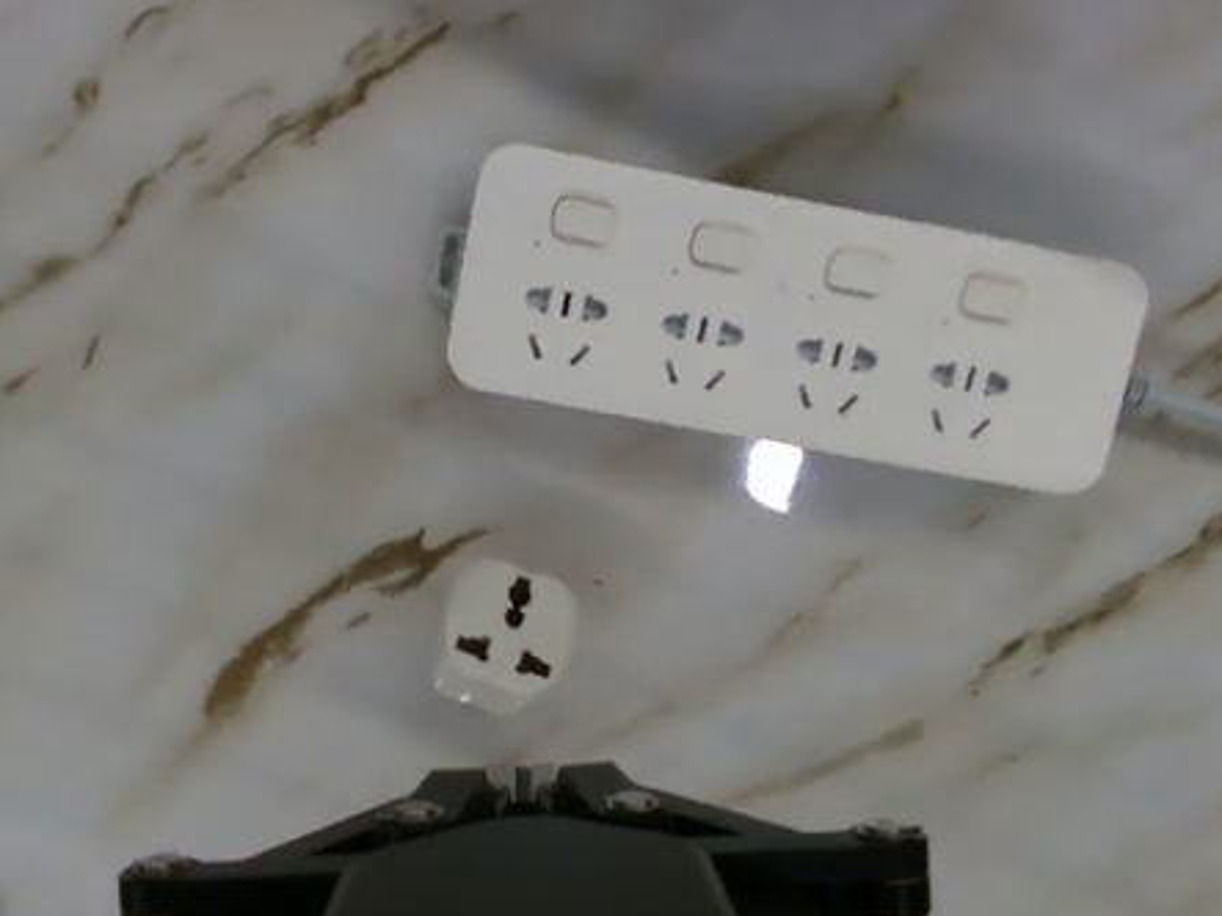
Does the power strip at (688, 304) stretch wider than 10cm? Reply YES or NO.
NO

Measure longest side of the power strip at (688, 304).
about 20.6cm

Depth of the white plug at (511, 608) from the viewer?
about 38.1cm

Confirm or deny: the white plug at (511, 608) is wider than 1.8cm. Reply YES or NO.
YES

